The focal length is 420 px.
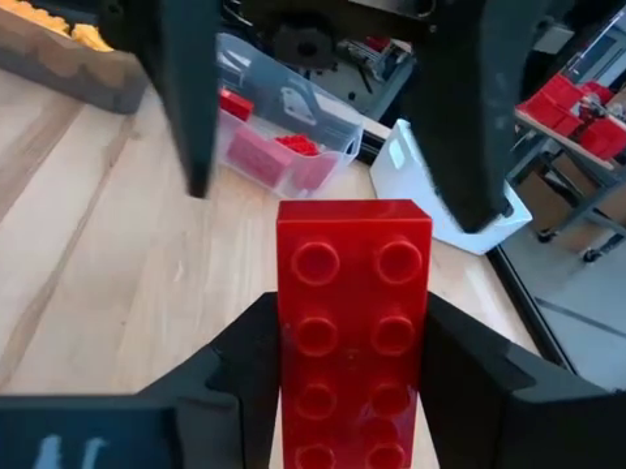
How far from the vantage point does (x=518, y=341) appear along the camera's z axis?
466 mm

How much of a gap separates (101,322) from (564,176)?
375.8 centimetres

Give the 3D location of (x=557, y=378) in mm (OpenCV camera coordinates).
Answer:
(36, 21, 64)

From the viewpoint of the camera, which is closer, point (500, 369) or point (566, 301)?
point (500, 369)

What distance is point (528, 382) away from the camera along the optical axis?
62mm

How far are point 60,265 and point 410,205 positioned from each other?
24.0 centimetres

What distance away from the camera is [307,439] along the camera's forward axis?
0.322 feet

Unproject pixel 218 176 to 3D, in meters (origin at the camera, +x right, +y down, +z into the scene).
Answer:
(-0.091, -0.055, 0.403)

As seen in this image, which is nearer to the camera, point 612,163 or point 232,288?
point 232,288

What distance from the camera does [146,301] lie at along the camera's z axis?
26.8 centimetres

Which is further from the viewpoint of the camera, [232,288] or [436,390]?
[232,288]

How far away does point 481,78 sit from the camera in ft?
0.316

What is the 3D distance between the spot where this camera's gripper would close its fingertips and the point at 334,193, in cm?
39.1

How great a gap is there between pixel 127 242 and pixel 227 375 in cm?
25.9

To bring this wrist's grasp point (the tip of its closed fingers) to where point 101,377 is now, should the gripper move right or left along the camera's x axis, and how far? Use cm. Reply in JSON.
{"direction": "left", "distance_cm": 12.0}

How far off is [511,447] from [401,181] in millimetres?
459

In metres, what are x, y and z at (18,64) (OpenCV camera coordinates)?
(-0.255, -0.148, 0.356)

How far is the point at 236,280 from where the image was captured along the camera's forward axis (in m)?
0.321

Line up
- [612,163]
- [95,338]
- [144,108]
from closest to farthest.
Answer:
1. [95,338]
2. [144,108]
3. [612,163]

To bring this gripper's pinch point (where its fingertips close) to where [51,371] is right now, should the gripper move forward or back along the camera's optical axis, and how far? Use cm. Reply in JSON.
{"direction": "forward", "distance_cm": 10.1}

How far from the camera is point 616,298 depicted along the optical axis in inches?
127.60

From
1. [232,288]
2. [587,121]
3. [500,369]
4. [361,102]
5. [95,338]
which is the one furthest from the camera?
[361,102]

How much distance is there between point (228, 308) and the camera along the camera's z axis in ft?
0.979

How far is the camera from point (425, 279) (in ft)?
0.293

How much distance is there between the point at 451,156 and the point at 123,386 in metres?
0.207

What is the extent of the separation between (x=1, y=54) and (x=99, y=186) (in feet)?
0.526

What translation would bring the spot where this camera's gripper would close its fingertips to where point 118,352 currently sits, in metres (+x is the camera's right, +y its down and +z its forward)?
(-0.118, 0.048, 0.126)
